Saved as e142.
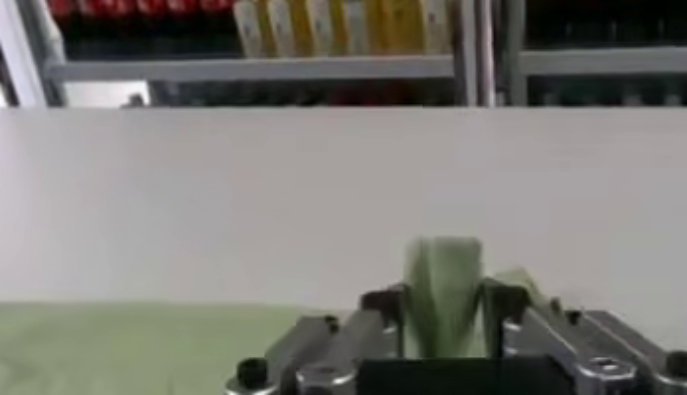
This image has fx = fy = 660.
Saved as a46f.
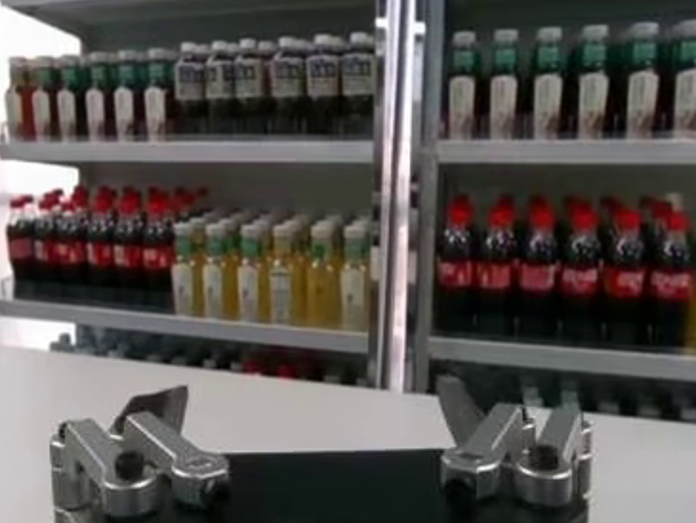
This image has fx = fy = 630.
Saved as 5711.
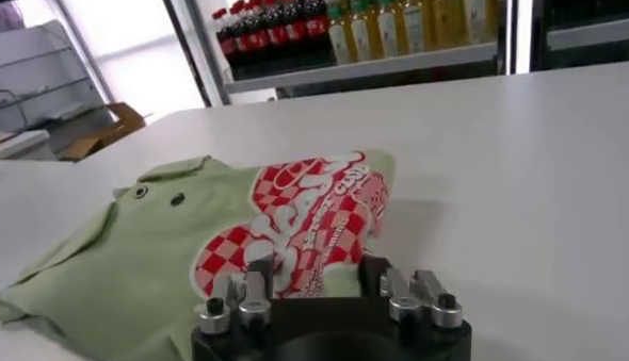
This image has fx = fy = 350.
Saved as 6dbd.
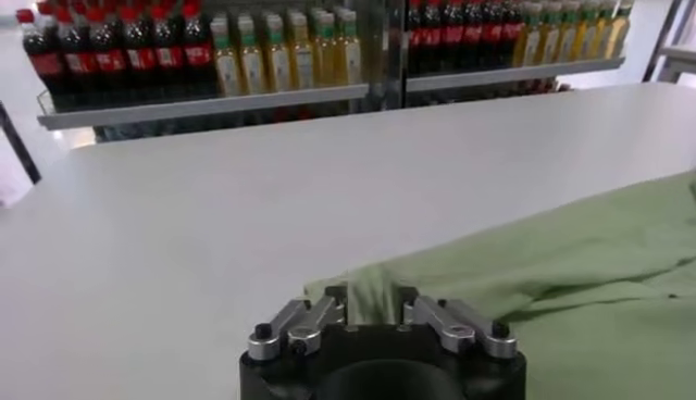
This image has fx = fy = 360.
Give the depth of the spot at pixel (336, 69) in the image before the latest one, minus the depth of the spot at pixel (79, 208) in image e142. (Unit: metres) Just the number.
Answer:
0.461
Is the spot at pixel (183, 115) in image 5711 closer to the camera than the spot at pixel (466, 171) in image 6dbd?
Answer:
No.
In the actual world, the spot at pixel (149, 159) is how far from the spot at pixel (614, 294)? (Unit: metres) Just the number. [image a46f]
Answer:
0.920
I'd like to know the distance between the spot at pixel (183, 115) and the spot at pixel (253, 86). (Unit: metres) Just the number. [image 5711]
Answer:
0.547
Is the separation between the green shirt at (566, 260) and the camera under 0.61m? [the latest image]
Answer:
Yes.
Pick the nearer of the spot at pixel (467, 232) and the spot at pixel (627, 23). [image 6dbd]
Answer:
spot at pixel (467, 232)
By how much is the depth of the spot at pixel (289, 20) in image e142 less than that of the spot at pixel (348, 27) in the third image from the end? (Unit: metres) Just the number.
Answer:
0.203
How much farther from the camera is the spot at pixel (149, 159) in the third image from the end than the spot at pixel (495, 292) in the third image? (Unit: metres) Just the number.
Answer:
1.095
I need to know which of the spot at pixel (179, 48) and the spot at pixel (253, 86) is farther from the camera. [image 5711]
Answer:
spot at pixel (179, 48)
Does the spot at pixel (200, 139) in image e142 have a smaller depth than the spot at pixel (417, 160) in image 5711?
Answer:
No.
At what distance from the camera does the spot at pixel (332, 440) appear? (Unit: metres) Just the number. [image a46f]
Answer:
0.596
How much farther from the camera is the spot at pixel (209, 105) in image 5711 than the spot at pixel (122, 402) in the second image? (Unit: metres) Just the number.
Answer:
0.599
